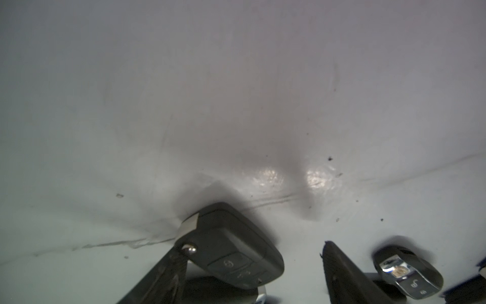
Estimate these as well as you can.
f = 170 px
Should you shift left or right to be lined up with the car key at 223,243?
left

